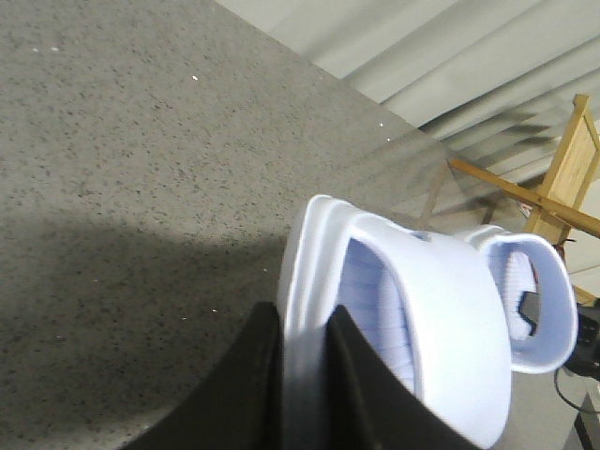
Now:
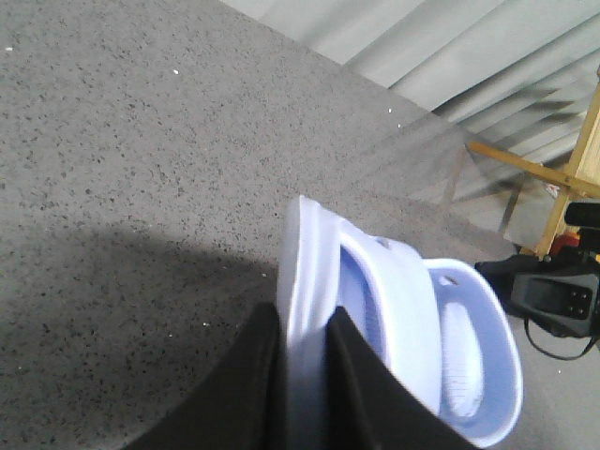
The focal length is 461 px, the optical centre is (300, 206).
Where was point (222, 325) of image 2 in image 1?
[228, 313]
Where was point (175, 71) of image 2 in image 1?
[194, 77]
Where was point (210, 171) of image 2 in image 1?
[222, 171]
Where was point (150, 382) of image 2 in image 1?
[168, 357]
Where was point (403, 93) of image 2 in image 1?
[394, 109]
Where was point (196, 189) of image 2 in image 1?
[209, 187]
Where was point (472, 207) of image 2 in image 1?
[450, 220]
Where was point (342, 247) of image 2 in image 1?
moved
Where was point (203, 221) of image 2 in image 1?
[215, 217]
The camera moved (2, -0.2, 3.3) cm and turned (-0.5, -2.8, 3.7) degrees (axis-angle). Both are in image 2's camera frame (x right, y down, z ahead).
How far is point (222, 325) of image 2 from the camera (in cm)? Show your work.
In image 1: (228, 313)
Lens distortion: small
Without the rotation = (228, 313) rotated by (0.5, 2.8, -3.7) degrees = (258, 312)
Disparity in x = 258 − 222 = 36 px
Pixels from centre = 258 − 300 = -42 px
Depth = (focal length × move right − pixels from centre × move ahead) / disparity = (461 × 2 − (-42) × 3.3) / 36 = (922 − (-138.6)) / 36 = 1060.6 / 36 = 29.5 cm
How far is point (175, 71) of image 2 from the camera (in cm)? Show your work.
In image 1: (194, 77)
Lens distortion: small
Without the rotation = (194, 77) rotated by (0.5, 2.8, -3.7) degrees = (209, 80)
Disparity in x = 209 − 175 = 34 px
Pixels from centre = 209 − 300 = -91 px
Depth = (focal length × move right − pixels from centre × move ahead) / disparity = (461 × 2 − (-91) × 3.3) / 34 = (922 − (-300.3)) / 34 = 1222.3 / 34 = 35.9 cm
